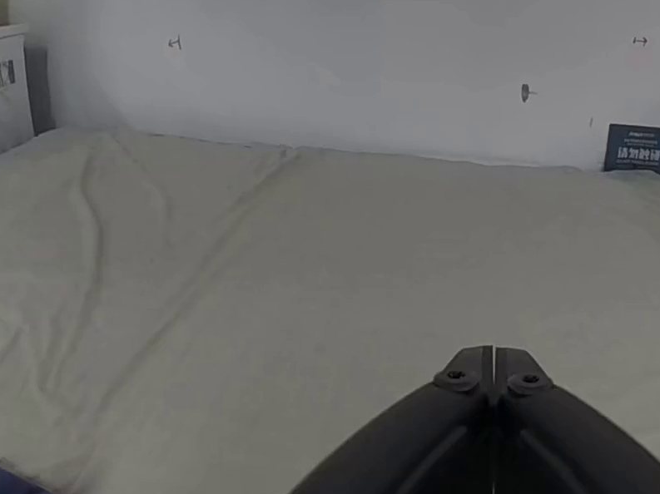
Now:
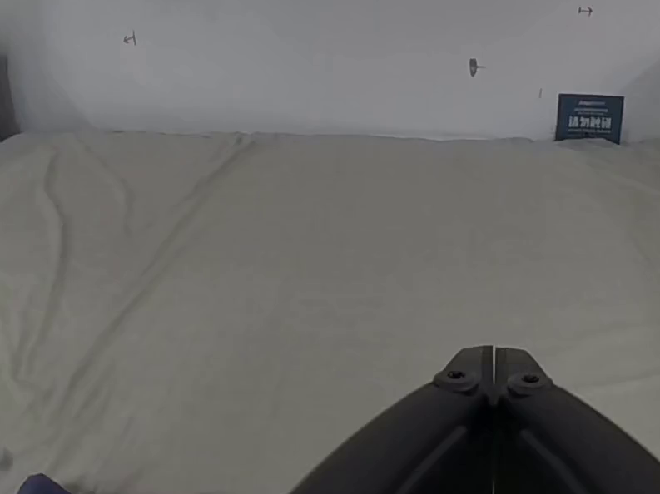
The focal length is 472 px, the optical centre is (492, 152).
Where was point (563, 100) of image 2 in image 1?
[614, 130]
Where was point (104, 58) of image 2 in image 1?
[146, 60]
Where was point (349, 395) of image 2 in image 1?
hidden
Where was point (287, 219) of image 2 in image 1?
[334, 240]
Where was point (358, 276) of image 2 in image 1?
[409, 304]
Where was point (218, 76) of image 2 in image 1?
[263, 87]
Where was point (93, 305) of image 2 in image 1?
[129, 317]
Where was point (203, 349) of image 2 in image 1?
[247, 373]
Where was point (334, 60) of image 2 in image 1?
[383, 77]
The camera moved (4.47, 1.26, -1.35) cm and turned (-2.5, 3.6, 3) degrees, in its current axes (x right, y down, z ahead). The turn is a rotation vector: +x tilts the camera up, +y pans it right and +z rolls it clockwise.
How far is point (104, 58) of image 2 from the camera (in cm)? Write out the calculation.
Same point in image 1: (146, 60)
Lens distortion: too large to triangulate
Depth ≈ 106.2 cm
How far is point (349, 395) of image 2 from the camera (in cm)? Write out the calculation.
Same point in image 1: hidden, so can't triangulate
Depth ≈ 41.5 cm
